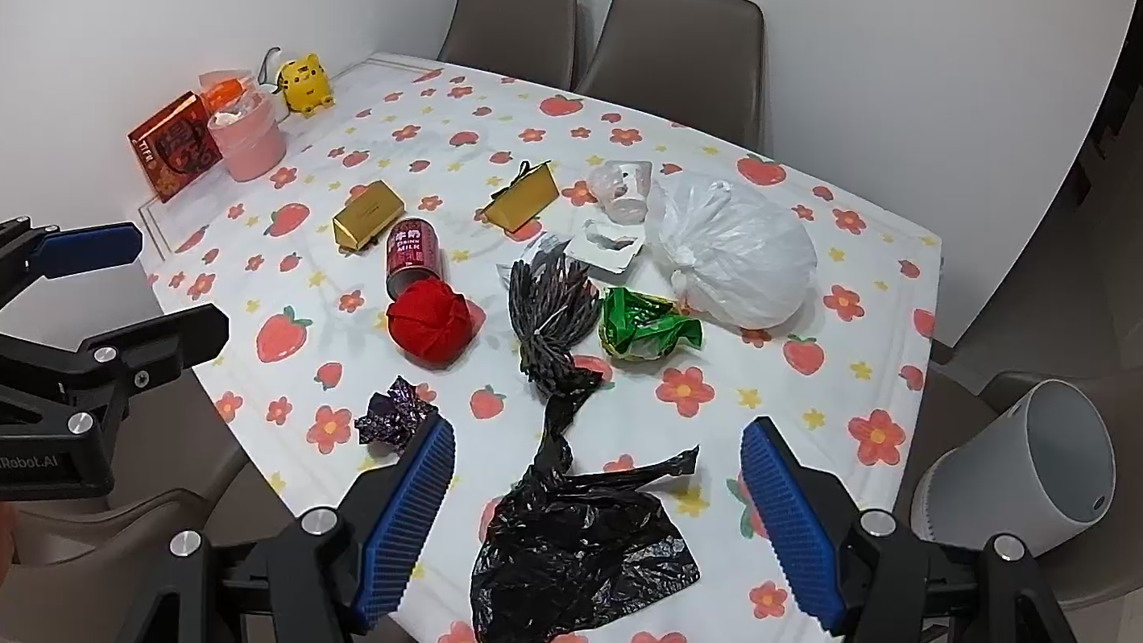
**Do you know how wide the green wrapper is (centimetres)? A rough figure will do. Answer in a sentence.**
It measures about 7 cm.

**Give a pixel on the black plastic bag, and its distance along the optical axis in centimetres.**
column 582, row 562, 34 cm

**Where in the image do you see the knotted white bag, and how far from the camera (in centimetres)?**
column 739, row 256, 46 cm

